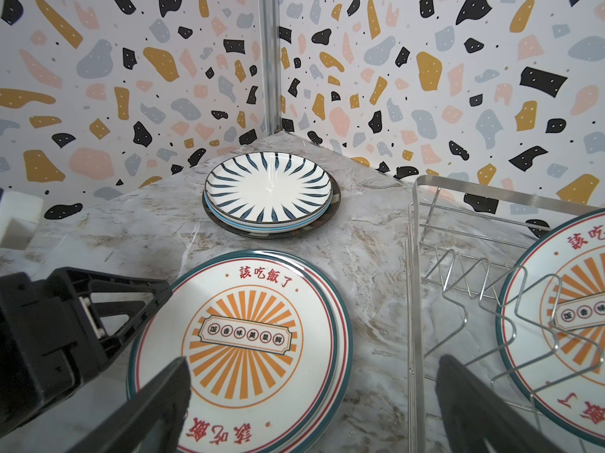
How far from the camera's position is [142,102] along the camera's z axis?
47.9 cm

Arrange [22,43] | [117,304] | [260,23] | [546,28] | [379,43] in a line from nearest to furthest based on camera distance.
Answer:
[117,304]
[546,28]
[22,43]
[379,43]
[260,23]

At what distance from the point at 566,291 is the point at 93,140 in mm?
673

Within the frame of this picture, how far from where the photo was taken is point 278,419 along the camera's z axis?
0.201m

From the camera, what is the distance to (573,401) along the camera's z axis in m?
0.185

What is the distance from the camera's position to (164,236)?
37.8 centimetres

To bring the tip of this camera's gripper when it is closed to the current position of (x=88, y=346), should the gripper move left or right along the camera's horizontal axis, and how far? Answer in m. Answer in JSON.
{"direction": "left", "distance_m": 0.135}

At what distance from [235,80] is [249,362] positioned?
57.1 cm

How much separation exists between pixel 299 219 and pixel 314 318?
0.441ft

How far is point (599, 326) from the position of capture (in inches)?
7.66

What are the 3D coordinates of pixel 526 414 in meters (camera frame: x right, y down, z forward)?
(0.207, 0.162, 0.225)

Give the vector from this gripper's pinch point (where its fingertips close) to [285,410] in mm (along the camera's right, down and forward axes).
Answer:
(-17, 88, 111)

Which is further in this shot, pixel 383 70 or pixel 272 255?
pixel 383 70

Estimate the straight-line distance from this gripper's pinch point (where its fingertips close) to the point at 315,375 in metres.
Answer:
0.147

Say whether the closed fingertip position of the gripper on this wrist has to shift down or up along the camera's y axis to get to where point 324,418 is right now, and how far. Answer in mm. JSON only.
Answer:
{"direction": "down", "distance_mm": 90}

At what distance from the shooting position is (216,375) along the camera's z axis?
231 millimetres

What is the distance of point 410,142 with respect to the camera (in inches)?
19.95

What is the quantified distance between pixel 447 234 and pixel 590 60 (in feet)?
0.887

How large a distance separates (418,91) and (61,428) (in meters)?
0.612

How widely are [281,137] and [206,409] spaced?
21.86 inches

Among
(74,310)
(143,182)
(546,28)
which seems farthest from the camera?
(143,182)

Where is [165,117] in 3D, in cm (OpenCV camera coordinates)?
(-27.1, -20.4, 51.8)

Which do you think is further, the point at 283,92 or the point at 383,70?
the point at 283,92

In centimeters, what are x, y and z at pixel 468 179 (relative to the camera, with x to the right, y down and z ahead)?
(31.6, -8.4, 46.6)

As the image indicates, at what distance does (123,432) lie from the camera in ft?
0.212

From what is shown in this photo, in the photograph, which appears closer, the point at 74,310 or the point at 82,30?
the point at 74,310

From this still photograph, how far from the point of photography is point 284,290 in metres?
0.289
